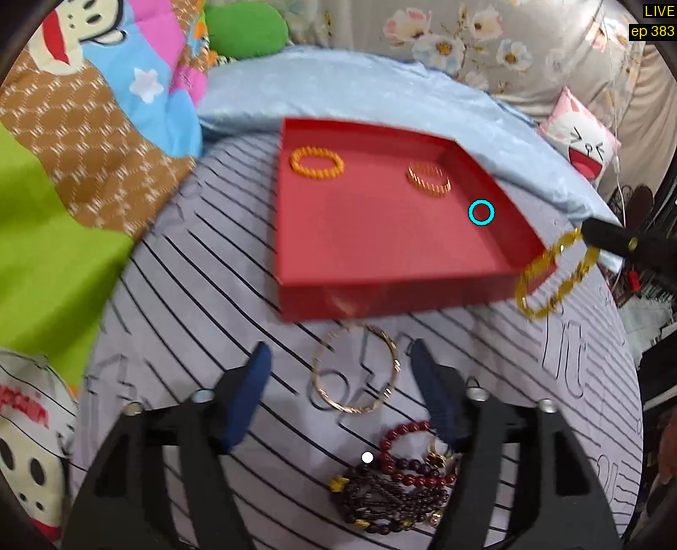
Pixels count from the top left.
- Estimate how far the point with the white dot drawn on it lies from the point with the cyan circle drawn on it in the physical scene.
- Approximately 11.2 in.
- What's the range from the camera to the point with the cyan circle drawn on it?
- Depth: 10.9 in.
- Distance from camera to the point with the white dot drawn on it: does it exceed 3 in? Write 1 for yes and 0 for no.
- 1
